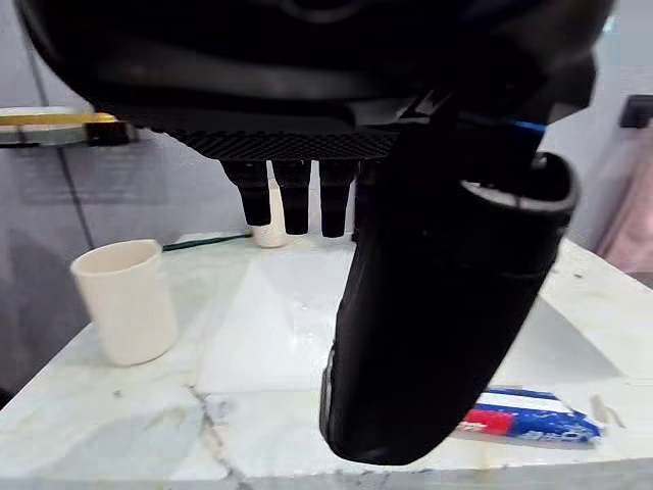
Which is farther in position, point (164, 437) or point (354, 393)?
point (164, 437)

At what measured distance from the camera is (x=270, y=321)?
40.4cm

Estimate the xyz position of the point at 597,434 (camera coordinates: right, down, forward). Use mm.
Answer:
(194, 135, 236)

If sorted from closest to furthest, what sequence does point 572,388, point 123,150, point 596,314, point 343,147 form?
point 343,147, point 572,388, point 596,314, point 123,150

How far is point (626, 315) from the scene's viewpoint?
15.02 inches

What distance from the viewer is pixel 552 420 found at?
24.7cm

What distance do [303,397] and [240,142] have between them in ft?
0.863

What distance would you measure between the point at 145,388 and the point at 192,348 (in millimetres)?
60

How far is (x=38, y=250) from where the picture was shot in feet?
2.204

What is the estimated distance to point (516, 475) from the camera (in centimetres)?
22.9

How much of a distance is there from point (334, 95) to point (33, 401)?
0.402 metres

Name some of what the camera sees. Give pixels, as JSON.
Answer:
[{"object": "cream cup", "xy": [128, 300]}]

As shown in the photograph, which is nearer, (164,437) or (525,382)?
(164,437)

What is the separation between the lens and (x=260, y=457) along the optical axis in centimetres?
24.0

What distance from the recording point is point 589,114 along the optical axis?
23.13 inches

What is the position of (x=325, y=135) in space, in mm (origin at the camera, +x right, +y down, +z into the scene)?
(-3, -26, 68)

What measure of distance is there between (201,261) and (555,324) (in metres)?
0.549

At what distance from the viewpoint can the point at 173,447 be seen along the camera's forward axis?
9.77 inches
